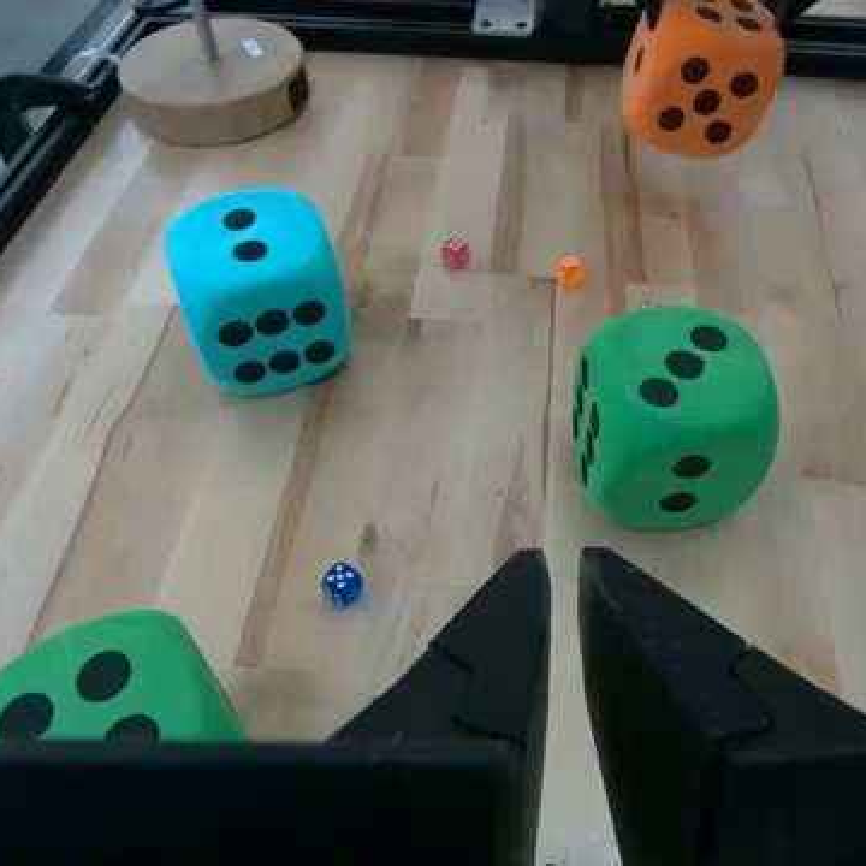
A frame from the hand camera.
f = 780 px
To drag the teal die at (x=251, y=251) away from the orange-red die at (x=706, y=58), should I pull it leftward in the picture?
yes

Sweeping your eyes across the image from right to left, which do you reach first, the teal die at (x=251, y=251) or the orange-red die at (x=706, y=58)?
the orange-red die

If objects in the photo were listed from top to bottom, which of the orange-red die at (x=706, y=58) or the bright green die at (x=672, y=374) would come earlier?
the orange-red die

With y measured upward from the image's bottom edge, which of the bright green die at (x=672, y=374) or the orange-red die at (x=706, y=58) comes first when sorting by y descending?
the orange-red die

